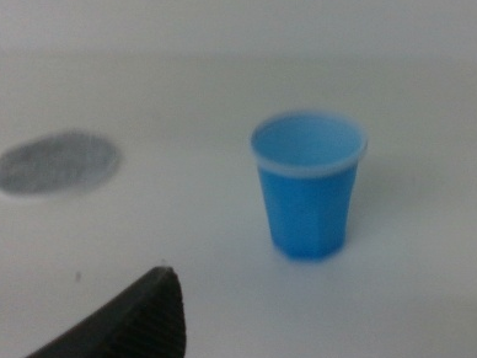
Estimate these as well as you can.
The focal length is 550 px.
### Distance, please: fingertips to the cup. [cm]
23.6

